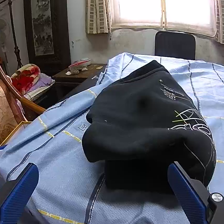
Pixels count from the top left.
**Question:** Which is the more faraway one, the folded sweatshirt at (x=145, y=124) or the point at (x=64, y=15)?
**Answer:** the point at (x=64, y=15)

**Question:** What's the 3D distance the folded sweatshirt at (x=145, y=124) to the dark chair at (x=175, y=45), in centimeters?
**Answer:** about 155.7 cm

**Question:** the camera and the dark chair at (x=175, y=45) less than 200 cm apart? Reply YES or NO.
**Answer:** YES

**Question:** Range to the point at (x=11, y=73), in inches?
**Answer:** about 92.0 in

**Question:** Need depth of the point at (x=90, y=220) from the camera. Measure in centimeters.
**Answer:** about 18.2 cm

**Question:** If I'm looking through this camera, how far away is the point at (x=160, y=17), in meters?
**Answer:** about 1.429 m

